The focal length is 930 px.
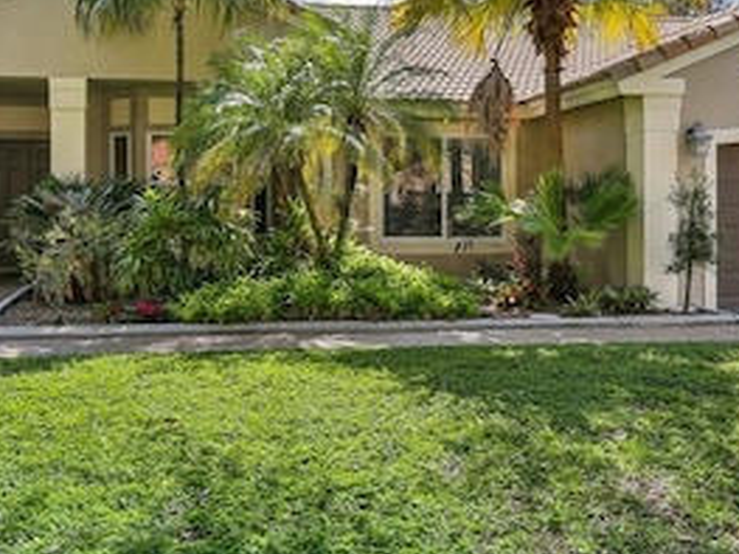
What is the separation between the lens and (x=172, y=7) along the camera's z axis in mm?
15110

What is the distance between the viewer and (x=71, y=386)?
8383mm

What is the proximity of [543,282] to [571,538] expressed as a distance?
9.07 meters

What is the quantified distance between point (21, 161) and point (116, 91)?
3345 millimetres

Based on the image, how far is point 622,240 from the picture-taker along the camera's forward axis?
14720 mm

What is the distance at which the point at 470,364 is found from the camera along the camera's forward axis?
9.70m

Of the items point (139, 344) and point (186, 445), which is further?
point (139, 344)

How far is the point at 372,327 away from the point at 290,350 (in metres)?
1.70

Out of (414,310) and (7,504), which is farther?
(414,310)

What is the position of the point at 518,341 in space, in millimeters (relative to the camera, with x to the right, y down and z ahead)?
(1768, 749, 11329)

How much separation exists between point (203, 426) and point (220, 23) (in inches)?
399

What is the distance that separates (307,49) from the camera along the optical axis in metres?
12.8

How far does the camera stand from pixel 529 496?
5749 mm

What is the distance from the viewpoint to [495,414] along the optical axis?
24.9 ft

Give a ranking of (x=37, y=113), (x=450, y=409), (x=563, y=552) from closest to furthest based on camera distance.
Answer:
1. (x=563, y=552)
2. (x=450, y=409)
3. (x=37, y=113)

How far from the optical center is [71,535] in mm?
5040

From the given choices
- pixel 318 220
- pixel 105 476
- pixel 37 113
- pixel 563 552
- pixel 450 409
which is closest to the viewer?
pixel 563 552

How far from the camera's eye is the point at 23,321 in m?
12.1

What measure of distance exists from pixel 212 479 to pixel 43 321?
23.0 ft

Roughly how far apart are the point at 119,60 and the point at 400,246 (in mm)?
5891

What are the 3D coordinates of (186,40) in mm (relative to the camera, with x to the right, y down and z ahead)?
(-3178, -4107, 15772)

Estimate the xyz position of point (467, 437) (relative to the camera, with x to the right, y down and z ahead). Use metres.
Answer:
(0.71, 1.15, 6.95)
